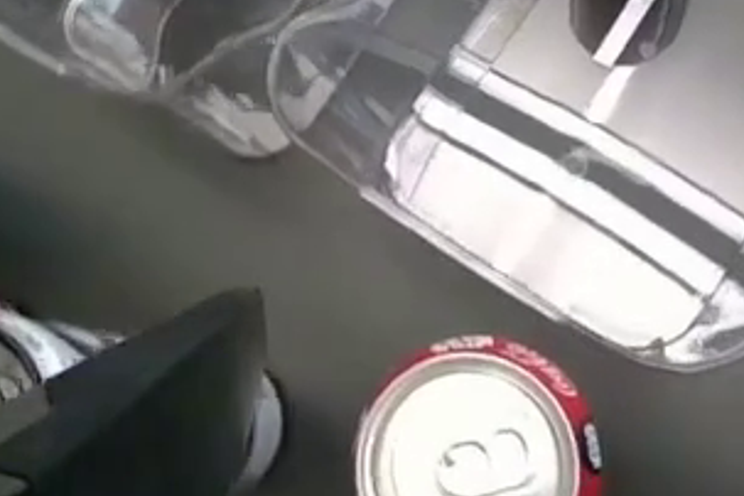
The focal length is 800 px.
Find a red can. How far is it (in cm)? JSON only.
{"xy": [480, 445], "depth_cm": 19.5}
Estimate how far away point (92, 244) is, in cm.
35.9
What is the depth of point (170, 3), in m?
0.390
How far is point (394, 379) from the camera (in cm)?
20.7
